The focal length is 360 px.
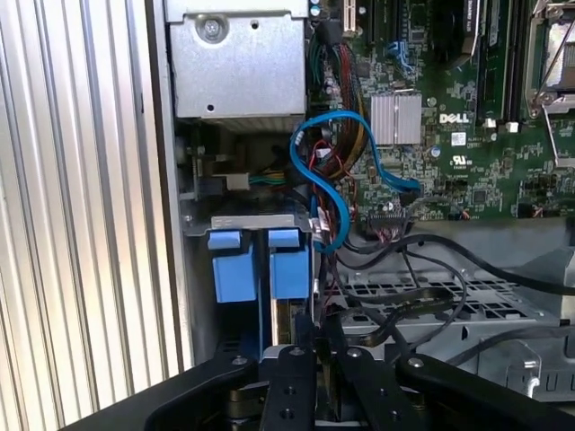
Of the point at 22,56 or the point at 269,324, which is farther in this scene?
the point at 22,56

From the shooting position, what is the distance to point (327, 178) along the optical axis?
0.887ft

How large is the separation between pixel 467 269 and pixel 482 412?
30.0 centimetres

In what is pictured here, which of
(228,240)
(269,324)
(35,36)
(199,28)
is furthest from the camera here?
(35,36)

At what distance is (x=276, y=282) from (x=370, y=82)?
0.675 ft

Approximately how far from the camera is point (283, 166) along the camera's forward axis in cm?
29.1

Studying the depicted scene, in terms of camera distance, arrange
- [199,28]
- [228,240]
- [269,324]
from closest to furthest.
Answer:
[199,28] < [228,240] < [269,324]

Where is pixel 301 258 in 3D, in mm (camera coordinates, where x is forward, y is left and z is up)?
(193, -8, -21)

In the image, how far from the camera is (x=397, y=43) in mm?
294

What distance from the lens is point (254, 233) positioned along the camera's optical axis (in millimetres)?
203

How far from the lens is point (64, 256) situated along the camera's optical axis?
1.141 ft

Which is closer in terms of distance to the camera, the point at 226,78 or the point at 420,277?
the point at 226,78

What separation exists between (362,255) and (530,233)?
169 millimetres

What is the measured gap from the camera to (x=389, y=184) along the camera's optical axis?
1.056 feet

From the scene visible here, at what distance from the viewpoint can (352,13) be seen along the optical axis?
286 millimetres

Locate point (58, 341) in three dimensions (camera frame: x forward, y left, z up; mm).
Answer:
(362, 234, -125)

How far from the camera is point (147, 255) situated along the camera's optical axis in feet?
1.15

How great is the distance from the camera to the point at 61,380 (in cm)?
36.8

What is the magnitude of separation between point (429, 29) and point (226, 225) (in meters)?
0.25

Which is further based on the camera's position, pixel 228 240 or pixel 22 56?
pixel 22 56

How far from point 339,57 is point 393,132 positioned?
9.9cm

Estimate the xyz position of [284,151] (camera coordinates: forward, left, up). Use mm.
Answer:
(308, 2, 60)

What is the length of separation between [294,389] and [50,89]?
35.9cm
